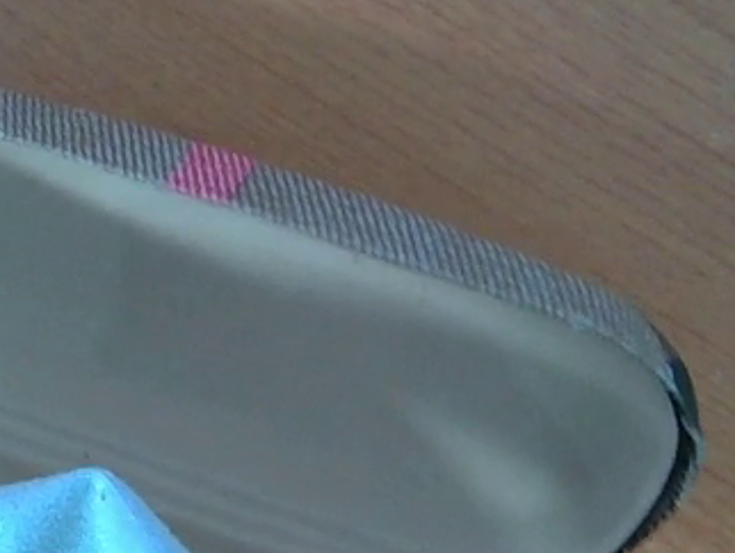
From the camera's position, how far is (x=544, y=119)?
0.538 ft

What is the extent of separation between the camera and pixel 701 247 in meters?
0.160

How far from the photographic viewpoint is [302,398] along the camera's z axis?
146 millimetres

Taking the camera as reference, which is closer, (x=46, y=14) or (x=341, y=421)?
(x=341, y=421)

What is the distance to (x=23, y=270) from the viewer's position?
0.146 metres

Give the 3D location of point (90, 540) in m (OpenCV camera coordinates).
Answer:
(-0.030, 0.029, 0.093)

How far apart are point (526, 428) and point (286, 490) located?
4.4 cm

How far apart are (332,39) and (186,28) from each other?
2.8 centimetres

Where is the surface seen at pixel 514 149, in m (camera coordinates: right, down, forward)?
(0.025, -0.022, 0.164)

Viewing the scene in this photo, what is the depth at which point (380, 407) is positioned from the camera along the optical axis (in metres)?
0.141

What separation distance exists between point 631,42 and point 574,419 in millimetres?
73

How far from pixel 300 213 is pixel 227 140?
2.26 inches

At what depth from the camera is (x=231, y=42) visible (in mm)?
168

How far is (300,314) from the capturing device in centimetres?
13.8

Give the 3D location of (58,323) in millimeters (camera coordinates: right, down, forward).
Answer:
(-54, 8, 151)

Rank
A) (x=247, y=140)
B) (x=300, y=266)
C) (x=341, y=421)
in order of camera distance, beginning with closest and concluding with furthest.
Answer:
1. (x=300, y=266)
2. (x=341, y=421)
3. (x=247, y=140)

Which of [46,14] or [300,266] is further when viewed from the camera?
[46,14]

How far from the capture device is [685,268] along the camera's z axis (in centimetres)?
16.0

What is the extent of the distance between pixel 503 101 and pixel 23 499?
0.357ft

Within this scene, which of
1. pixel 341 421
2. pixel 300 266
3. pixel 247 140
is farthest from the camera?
pixel 247 140

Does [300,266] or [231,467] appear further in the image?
[231,467]

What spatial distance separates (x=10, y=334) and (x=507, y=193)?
0.092 metres

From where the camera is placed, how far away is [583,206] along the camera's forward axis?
0.162 meters
